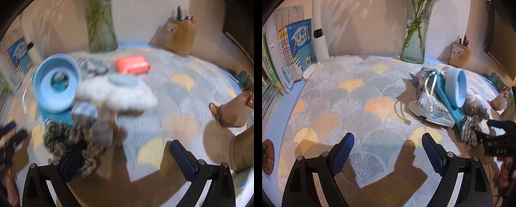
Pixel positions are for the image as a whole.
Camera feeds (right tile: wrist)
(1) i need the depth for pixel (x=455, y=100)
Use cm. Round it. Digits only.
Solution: 13
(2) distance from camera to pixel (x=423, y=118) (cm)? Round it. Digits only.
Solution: 16
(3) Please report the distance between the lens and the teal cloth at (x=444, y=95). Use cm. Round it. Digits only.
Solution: 13
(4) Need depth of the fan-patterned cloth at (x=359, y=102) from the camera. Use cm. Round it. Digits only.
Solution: 17
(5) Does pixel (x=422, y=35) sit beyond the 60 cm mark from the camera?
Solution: no
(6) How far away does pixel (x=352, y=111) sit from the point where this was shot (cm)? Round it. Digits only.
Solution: 16
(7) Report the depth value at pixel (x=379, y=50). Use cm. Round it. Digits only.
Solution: 35
